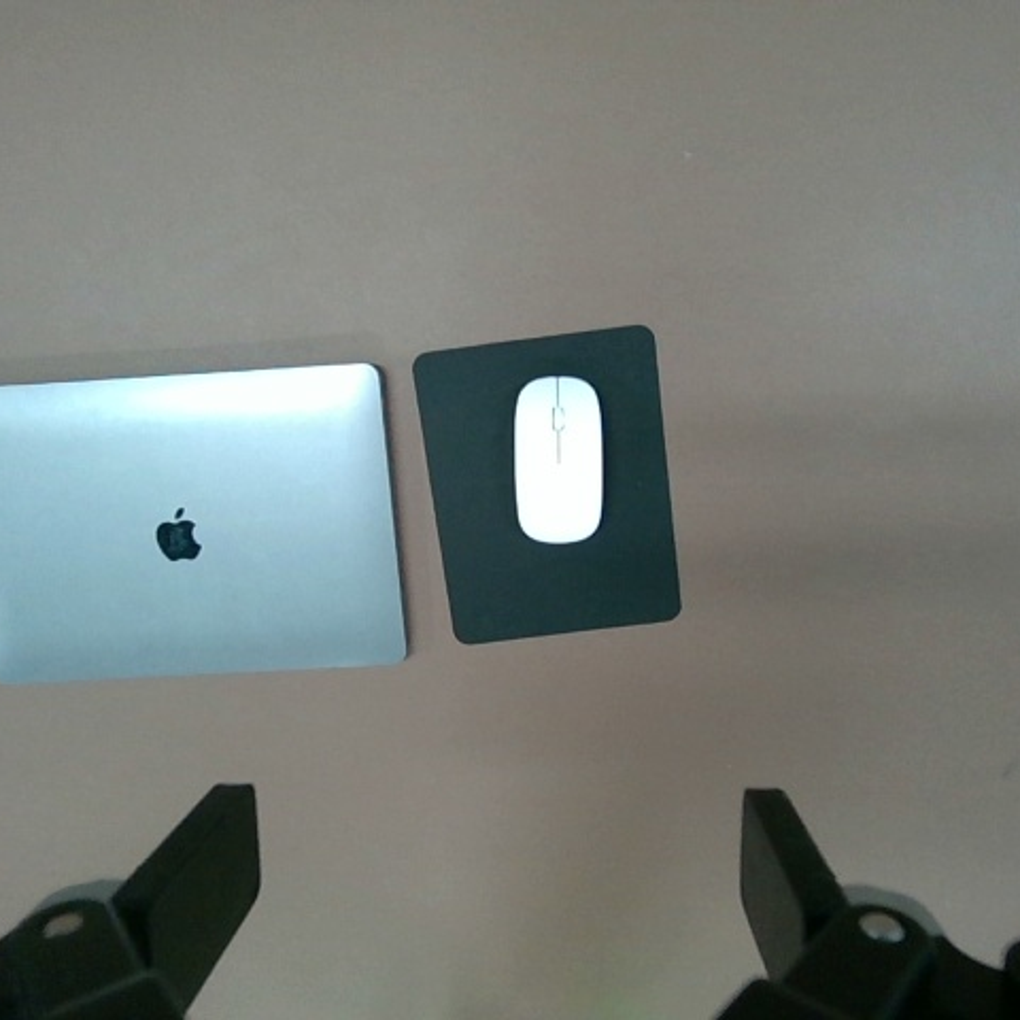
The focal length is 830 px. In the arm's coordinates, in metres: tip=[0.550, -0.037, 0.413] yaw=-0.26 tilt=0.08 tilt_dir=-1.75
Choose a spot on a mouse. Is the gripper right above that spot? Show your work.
Mouse: at (559, 455)
Where the gripper would land: (531, 514)
Gap right in the picture ≈ 0.020 m
Gap up in the picture ≈ 0.039 m
Picture right, in the arm's axes = (cos(yaw), sin(yaw)) = (cos(-0.26), sin(-0.26)) = (0.966, -0.257)
Picture up, in the arm's axes = (-sin(yaw), cos(yaw)) = (0.257, 0.966)
Move = gap right · picture right + gap up · picture up = 0.020 · (0.966, -0.257) + 0.039 · (0.257, 0.966) = (0.029, 0.033) m
Goal = tip + move = (0.550, -0.037) + (0.029, 0.033) = (0.579, -0.004) m
Distance to move = √(0.029² + 0.033²) = 0.044 m
Lined up (within 0.02 m)? 0.044 ≥ 0.02, so no
